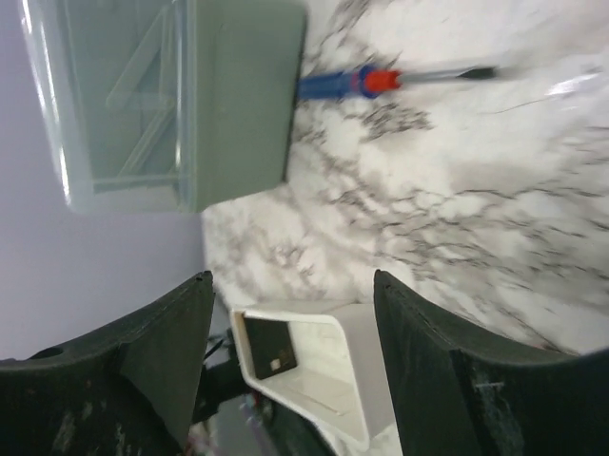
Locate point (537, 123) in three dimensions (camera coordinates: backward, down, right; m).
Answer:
(-0.183, -0.053, 0.114)

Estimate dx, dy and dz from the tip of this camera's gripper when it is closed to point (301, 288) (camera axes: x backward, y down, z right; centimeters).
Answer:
(-29.1, 4.8, -0.2)

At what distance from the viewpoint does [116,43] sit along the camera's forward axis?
263 millimetres

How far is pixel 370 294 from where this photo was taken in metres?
0.326

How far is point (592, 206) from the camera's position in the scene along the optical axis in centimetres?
16.9

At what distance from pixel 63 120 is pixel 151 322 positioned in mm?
261

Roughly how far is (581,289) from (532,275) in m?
0.024

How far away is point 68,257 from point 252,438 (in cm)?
50.3

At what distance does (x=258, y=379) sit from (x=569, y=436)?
0.457 m

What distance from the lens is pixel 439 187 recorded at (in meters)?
0.242

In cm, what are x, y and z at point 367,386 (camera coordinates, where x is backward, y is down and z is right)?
(-25.4, 10.6, 4.1)

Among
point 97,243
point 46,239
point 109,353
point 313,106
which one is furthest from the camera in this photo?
point 97,243

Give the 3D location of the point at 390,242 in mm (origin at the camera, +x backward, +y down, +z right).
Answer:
(-292, 9, 65)

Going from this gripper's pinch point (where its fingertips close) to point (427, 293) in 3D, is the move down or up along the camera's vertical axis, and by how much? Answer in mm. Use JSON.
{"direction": "down", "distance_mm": 25}

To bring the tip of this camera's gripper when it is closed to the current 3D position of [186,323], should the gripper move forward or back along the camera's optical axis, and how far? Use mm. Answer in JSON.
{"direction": "back", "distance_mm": 35}

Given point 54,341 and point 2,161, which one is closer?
point 2,161

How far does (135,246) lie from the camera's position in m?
0.758

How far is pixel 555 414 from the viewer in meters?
0.044

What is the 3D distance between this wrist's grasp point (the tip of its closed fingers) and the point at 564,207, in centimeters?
13.7

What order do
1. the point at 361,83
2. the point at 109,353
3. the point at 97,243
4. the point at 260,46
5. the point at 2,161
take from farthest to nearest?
the point at 97,243
the point at 2,161
the point at 260,46
the point at 361,83
the point at 109,353

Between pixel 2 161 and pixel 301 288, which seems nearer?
pixel 301 288

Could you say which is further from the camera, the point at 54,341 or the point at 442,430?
the point at 54,341

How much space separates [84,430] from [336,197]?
0.969 ft

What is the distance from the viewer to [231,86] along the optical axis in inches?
12.50

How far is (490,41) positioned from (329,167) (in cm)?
17.3

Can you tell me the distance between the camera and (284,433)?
585 millimetres

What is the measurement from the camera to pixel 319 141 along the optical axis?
0.351 meters
